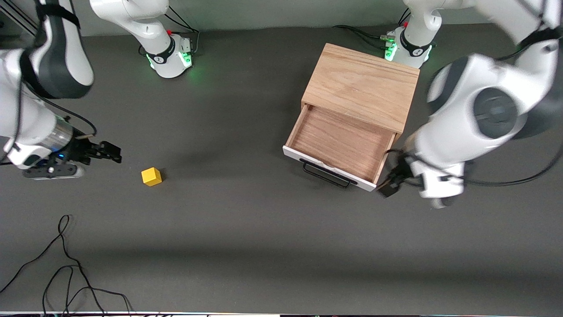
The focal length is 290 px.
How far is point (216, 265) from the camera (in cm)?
98.7
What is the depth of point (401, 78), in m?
0.97
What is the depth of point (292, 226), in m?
1.02
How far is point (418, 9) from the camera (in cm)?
95.7
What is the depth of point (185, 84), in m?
1.25
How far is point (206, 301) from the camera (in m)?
0.95
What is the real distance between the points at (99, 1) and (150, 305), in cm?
100.1
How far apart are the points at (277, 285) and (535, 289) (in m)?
0.83
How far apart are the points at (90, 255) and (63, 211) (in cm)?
21.1
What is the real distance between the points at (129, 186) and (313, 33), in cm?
101.9
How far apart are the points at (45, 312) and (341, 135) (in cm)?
116.7
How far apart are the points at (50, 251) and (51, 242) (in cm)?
2.9
